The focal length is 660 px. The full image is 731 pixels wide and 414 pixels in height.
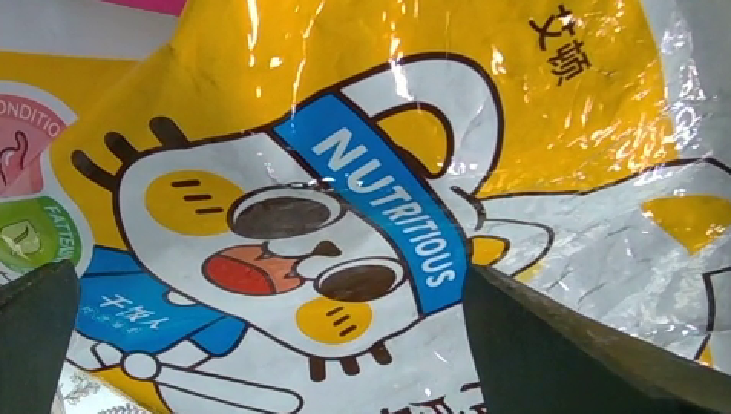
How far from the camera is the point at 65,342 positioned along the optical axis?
0.14 metres

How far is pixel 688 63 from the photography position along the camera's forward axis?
141 mm

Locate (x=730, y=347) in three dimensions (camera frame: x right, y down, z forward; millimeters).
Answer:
(101, 39, 199)

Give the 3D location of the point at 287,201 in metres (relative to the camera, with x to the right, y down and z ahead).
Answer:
(-0.017, -0.001, 0.137)

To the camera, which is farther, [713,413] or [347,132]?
[347,132]

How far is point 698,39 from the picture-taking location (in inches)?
5.37

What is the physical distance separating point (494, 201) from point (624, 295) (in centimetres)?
6.1

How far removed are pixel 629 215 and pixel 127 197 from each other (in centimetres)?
11.7

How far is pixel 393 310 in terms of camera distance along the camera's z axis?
17.5 centimetres

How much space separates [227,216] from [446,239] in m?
0.05

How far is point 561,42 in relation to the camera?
0.13 meters

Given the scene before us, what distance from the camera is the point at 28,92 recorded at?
5.04 inches

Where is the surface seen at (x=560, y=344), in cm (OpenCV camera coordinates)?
(2.8, 2.0, 10.3)

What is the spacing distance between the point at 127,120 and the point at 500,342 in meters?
0.08

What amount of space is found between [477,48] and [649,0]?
0.03 meters

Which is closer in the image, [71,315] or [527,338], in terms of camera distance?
[527,338]

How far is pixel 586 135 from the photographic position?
14.6 cm

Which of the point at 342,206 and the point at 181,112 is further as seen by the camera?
the point at 342,206

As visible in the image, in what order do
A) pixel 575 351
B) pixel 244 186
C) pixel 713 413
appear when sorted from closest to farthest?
pixel 713 413, pixel 575 351, pixel 244 186

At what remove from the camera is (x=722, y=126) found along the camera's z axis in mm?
150

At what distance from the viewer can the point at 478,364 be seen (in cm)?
14.2

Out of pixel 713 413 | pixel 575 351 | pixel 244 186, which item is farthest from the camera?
pixel 244 186
